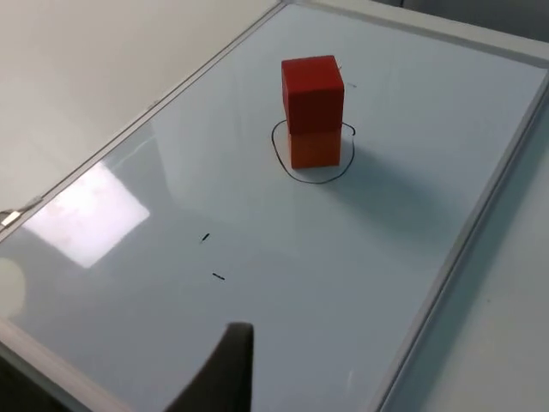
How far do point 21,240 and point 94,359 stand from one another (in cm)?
16.1

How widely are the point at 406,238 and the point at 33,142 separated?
0.428 metres

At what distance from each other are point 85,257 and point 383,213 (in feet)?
0.914

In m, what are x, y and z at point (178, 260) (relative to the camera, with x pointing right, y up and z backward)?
(-0.086, -0.036, -0.472)

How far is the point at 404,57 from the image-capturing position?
25.78 inches

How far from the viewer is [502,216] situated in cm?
48.6

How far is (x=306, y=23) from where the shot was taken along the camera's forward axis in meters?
0.725

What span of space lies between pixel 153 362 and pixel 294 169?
0.236 meters

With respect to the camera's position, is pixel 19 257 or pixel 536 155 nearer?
pixel 19 257

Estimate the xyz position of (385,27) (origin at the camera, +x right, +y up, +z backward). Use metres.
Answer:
(0.149, 0.258, -0.704)

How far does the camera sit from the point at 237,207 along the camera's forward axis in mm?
509

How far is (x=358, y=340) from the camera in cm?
41.1

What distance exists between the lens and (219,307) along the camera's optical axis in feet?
1.433

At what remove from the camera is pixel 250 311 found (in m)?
0.433

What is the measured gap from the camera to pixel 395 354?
40.1cm

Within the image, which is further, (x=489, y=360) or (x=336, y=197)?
(x=336, y=197)

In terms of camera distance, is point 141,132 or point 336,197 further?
point 141,132

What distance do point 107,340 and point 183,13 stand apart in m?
0.531

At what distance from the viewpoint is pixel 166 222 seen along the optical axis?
503mm

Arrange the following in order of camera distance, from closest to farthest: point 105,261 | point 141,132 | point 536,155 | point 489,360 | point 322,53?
1. point 489,360
2. point 105,261
3. point 536,155
4. point 141,132
5. point 322,53

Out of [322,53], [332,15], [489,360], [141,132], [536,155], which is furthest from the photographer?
[332,15]

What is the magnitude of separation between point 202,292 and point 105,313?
8.1cm

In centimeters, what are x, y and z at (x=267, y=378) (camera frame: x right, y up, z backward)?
(-0.5, -11.9, -39.4)
